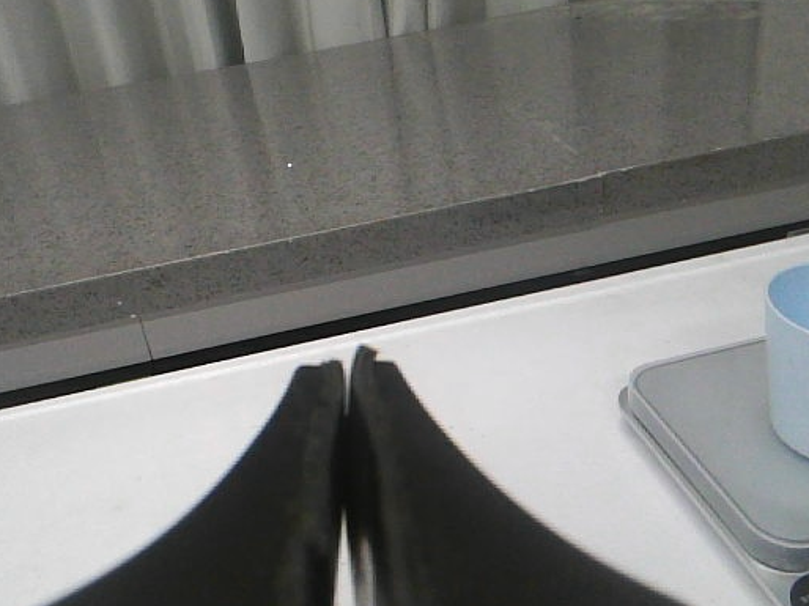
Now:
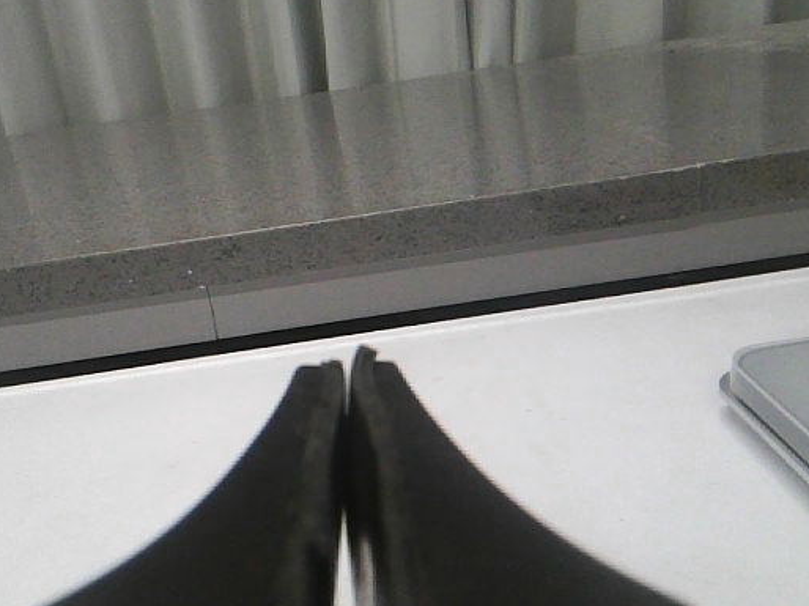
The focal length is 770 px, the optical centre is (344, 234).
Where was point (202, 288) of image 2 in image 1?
[133, 317]
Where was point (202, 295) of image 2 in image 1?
[133, 321]
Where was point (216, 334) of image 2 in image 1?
[150, 355]
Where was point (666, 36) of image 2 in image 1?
out of view
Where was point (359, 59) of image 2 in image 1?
[274, 28]
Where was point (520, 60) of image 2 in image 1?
[434, 25]
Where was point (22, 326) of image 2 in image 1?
out of view
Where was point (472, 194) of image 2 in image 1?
[393, 211]
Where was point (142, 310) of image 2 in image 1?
[74, 341]
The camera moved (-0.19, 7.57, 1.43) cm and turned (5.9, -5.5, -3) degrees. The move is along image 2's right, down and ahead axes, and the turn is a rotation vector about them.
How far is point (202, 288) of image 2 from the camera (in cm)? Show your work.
Match in image 1: (133, 317)
Lens distortion: small
With the camera's turn undone = (133, 317) rotated by (-5.9, 5.5, 3) degrees = (202, 386)
Shift in y = 386 − 288 = 98 px
Pixels from centre = 386 − 234 = 152 px
Depth = (focal length × move down − pixels from centre × move ahead) ÷ shift = (770 × 7.57 − 152 × 1.43) ÷ 98 = (5828.9 − 217.36) ÷ 98 = 5611.54 ÷ 98 = 57.3 cm
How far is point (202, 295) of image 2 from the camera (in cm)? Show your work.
Match in image 1: (133, 321)
Lens distortion: small
With the camera's turn undone = (133, 321) rotated by (-5.9, 5.5, 3) degrees = (202, 390)
Shift in y = 390 − 295 = 95 px
Pixels from centre = 390 − 234 = 156 px
Depth = (focal length × move down − pixels from centre × move ahead) ÷ shift = (770 × 7.57 − 156 × 1.43) ÷ 95 = (5828.9 − 223.08) ÷ 95 = 5605.82 ÷ 95 = 59.0 cm
